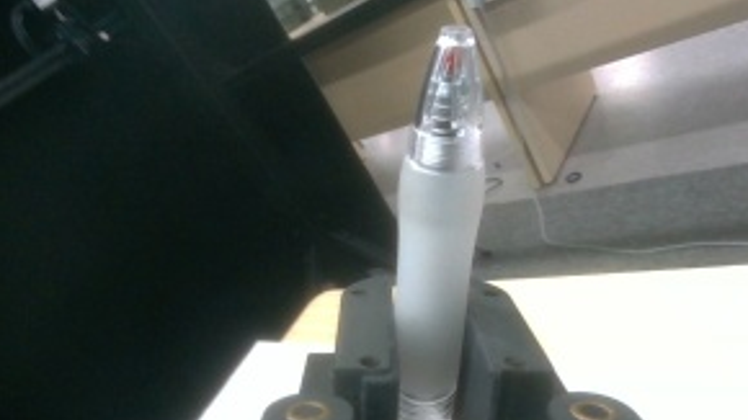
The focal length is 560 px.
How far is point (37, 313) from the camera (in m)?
1.12
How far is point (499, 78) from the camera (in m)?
1.60
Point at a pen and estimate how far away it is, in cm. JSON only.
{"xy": [442, 233], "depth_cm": 7.7}
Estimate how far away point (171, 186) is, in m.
1.31
